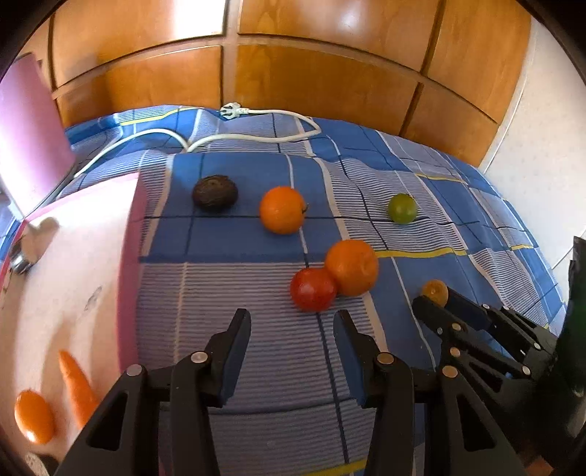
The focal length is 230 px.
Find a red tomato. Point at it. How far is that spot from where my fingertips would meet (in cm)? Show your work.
Where the fingertips would meet: at (290, 313), depth ≈ 13.1 cm
Red tomato: at (313, 289), depth ≈ 13.6 cm
Ahead = object depth - fingertip depth = 13.6 - 13.1 = 0.5 cm
Right of the fingertips ≈ 1.4 cm
Down from the fingertips ≈ -1.4 cm
Straight-line distance = sqrt(ahead^2 + right^2 + down^2) = sqrt(0.5^2 + 1.4^2 + (-1.4)^2) = 2.0 cm
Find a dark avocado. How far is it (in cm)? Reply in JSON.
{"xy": [215, 192], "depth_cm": 18.3}
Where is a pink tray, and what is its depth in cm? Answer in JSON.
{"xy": [130, 256], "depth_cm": 12.8}
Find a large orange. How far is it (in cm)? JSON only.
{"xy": [351, 267], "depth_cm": 14.4}
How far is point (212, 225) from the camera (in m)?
0.184
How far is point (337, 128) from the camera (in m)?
0.340
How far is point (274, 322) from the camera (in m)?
0.140
